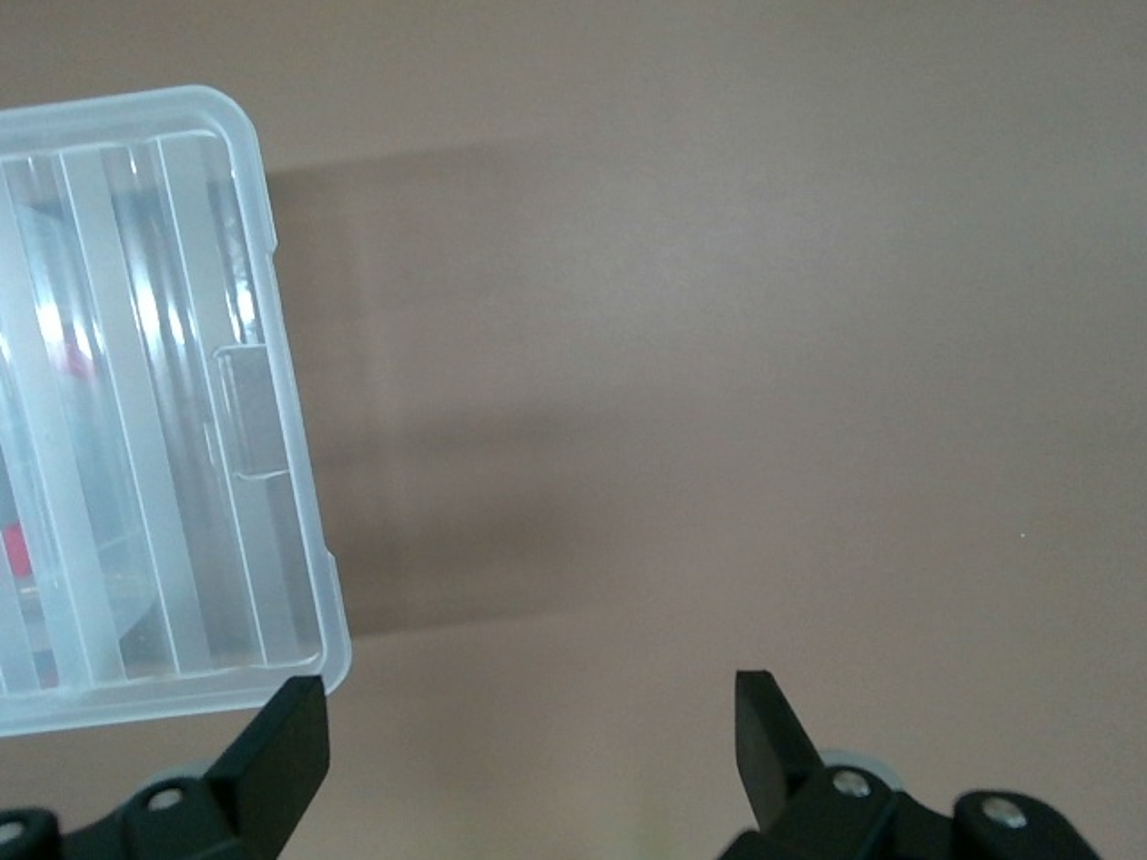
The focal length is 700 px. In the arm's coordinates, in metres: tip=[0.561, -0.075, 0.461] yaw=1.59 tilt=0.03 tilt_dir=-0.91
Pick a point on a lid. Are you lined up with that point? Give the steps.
Lid: pixel (162, 395)
Spot straight below the gripper: (573, 430)
Error right in the image: about -0.286 m
Error up in the image: about 0.046 m
Image right, in the arm's axes = (cos(yaw), sin(yaw)) = (cos(1.59), sin(1.59)) = (-0.019, 1.000)
Image up, in the arm's axes = (-sin(yaw), cos(yaw)) = (-1.000, -0.019)
Move = error right * image right + error up * image up = -0.286 * (-0.019, 1.000) + 0.046 * (-1.000, -0.019) = (-0.041, -0.287) m
New position = tip + move = (0.561, -0.075) + (-0.041, -0.287) = (0.520, -0.362) m
Distance to move = sqrt((-0.041)^2 + (-0.287)^2) = 0.290 m
Lined up (within 0.02 m)? 0.290 >= 0.02, so no
